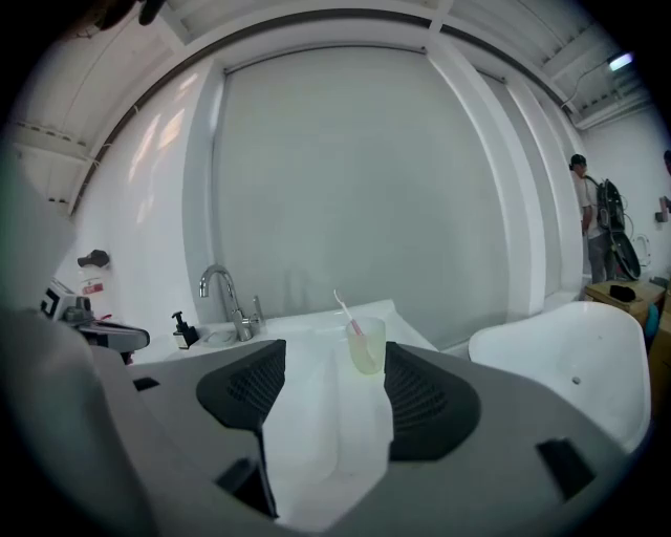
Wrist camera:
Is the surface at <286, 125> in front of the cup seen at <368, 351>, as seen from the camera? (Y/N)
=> N.
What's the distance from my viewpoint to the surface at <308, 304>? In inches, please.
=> Looks like 26.4 inches.
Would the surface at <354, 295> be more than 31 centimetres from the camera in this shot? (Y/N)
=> Y.
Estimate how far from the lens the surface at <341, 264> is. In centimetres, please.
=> I'd estimate 65.9 centimetres.
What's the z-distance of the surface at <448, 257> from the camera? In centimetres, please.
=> Around 64.9 centimetres.
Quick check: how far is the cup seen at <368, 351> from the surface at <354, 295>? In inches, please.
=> I get 15.3 inches.
